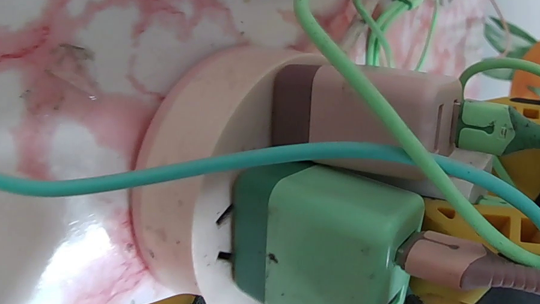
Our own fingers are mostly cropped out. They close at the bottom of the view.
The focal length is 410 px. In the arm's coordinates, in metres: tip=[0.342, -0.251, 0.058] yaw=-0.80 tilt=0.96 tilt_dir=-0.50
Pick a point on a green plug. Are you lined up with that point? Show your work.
Green plug: at (321, 261)
Where the gripper would land if lowered straight down: (206, 264)
Gap right in the image: about 0.006 m
Gap up in the image: about 0.011 m
Image right, in the arm's axes = (cos(yaw), sin(yaw)) = (cos(-0.80), sin(-0.80)) = (0.697, -0.717)
Image up, in the arm's axes = (-sin(yaw), cos(yaw)) = (0.717, 0.697)
Move = gap right * image right + gap up * image up = 0.006 * (0.697, -0.717) + 0.011 * (0.717, 0.697) = (0.012, 0.003) m
Target = tip + move = (0.342, -0.251) + (0.012, 0.003) = (0.354, -0.248) m
Distance to move = sqrt(0.012^2 + 0.003^2) = 0.012 m
Lined up (within 0.02 m)? 0.012 < 0.02, so yes
